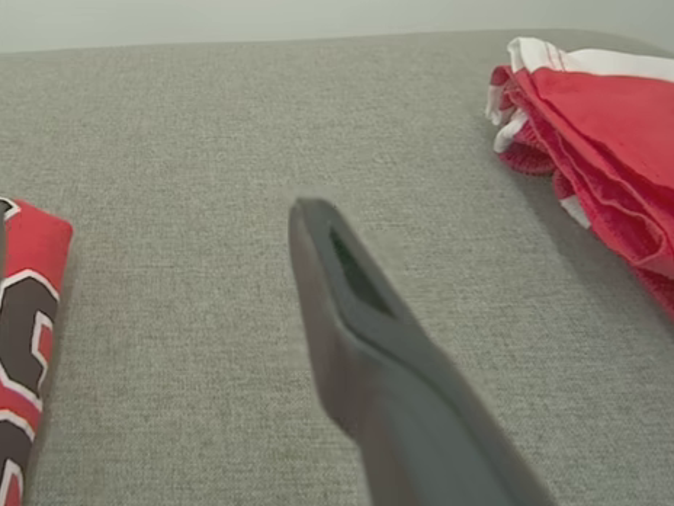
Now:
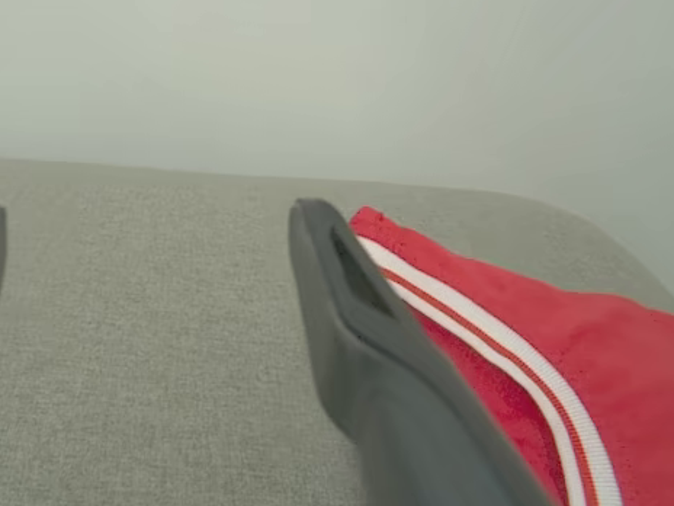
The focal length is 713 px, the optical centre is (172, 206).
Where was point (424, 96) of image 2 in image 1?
out of view
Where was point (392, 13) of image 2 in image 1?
out of view
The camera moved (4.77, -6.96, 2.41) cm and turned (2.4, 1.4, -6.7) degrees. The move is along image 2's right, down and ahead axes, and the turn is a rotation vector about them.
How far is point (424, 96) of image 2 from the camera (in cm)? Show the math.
Same point in image 1: out of view, so can't triangulate
Depth ~ 58.7 cm
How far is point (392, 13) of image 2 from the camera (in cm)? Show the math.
Same point in image 1: out of view, so can't triangulate
Depth ~ 55.7 cm
